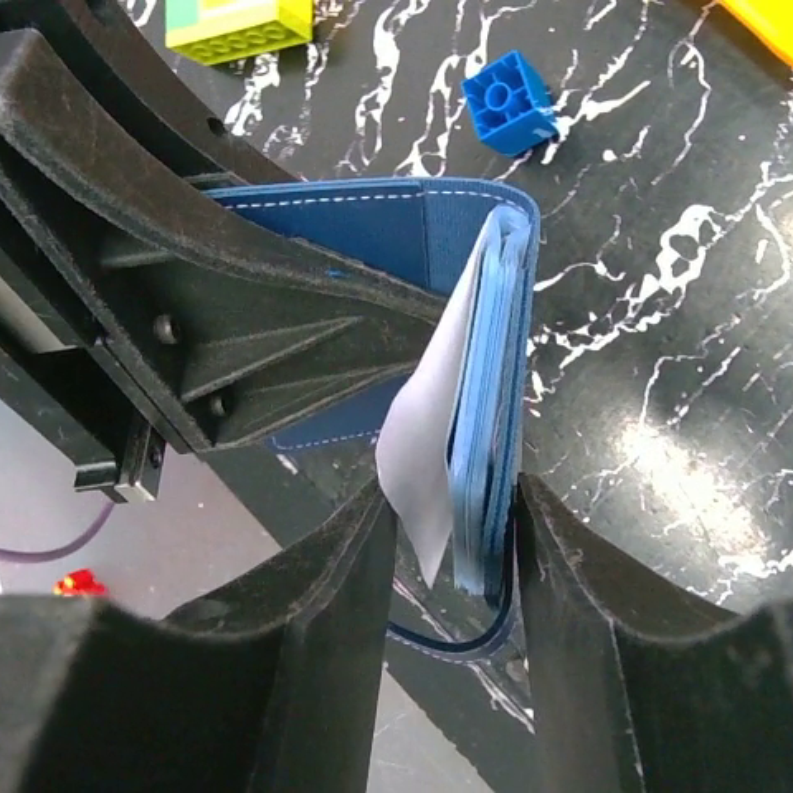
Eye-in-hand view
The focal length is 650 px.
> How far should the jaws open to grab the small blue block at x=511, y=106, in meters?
About 0.039 m across.
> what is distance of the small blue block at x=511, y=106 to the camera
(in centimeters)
Estimated at 31.8 cm.
